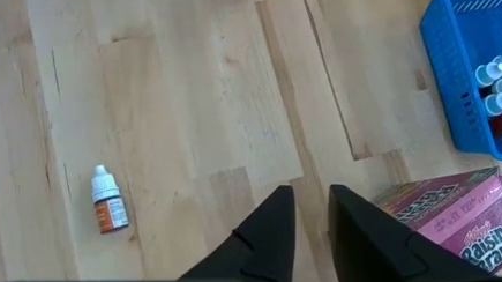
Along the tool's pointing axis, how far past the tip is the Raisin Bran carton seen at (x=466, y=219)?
About 6.3 cm along the axis.
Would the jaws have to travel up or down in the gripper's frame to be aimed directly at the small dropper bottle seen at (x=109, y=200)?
Shift down.
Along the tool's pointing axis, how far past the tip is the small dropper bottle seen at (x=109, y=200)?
About 13.2 cm along the axis.
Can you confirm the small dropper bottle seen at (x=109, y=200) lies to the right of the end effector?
No.
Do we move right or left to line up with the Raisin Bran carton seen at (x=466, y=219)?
From what I can see, right.
